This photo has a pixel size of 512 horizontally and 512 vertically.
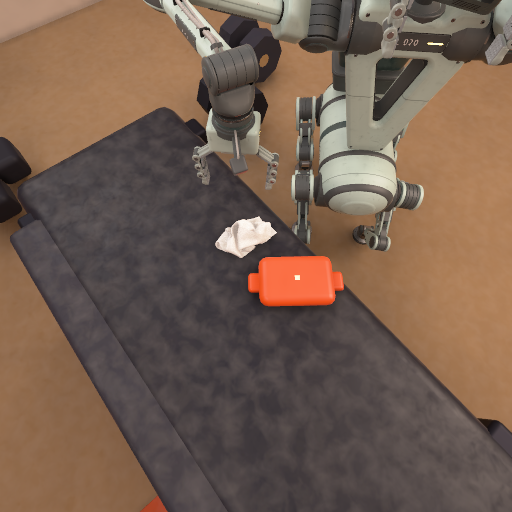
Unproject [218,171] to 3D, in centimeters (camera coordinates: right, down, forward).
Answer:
(-11.5, -25.9, 97.4)

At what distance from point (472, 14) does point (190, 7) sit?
23.26 inches

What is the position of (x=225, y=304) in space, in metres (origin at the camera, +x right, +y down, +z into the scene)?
(-0.078, 0.123, 0.808)

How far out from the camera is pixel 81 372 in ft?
4.005

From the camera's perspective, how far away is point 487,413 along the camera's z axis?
1.171 meters

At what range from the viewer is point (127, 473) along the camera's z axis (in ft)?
3.582

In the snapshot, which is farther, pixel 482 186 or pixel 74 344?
pixel 482 186

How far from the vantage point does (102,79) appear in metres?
1.863

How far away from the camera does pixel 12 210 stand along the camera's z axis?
1.372 metres

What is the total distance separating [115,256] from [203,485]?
58.3cm

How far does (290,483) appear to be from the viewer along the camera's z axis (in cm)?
65.8

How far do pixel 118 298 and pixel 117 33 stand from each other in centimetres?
202.8

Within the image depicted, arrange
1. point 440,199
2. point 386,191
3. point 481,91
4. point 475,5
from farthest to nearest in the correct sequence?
point 481,91 > point 440,199 > point 386,191 > point 475,5

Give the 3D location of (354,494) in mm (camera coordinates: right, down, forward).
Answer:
(202, 489, 651)

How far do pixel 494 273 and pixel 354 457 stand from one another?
1153 mm

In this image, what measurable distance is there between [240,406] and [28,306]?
1.103 metres

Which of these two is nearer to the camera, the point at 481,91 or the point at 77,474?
the point at 77,474

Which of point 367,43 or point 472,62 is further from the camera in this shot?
point 472,62

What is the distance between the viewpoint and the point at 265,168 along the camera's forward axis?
1611 millimetres

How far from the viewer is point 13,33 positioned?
1996mm

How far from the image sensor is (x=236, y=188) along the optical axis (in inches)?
37.39

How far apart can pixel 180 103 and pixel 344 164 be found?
1.183 meters

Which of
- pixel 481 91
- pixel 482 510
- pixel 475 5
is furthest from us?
pixel 481 91
